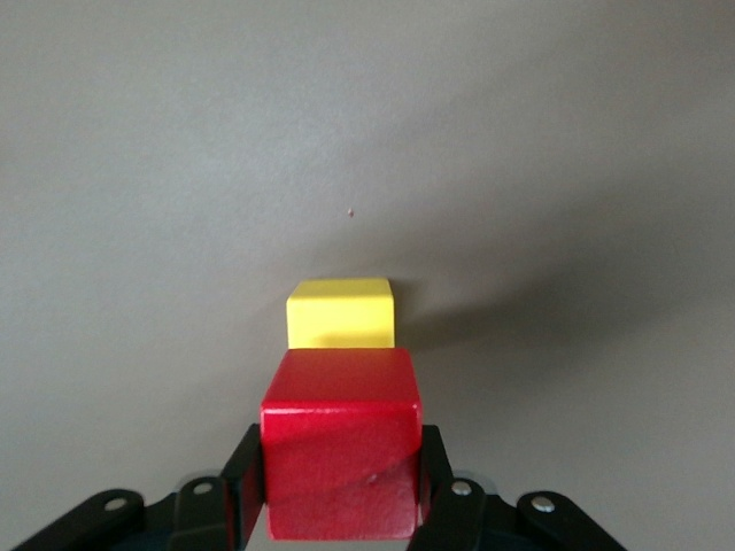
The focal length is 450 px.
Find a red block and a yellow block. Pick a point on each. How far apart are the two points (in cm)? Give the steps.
Red block: at (341, 456), depth ≈ 14.0 cm
Yellow block: at (341, 312), depth ≈ 19.3 cm
Gap across the image ≈ 4.2 cm
Depth gap = 19.3 - 14.0 = 5.3 cm
Straight-line distance = sqrt(gap across the image^2 + depth gap^2) = sqrt(4.2^2 + 5.3^2) = 6.8 cm
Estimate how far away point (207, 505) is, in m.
0.11
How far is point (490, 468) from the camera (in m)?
0.27
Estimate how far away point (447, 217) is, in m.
0.23
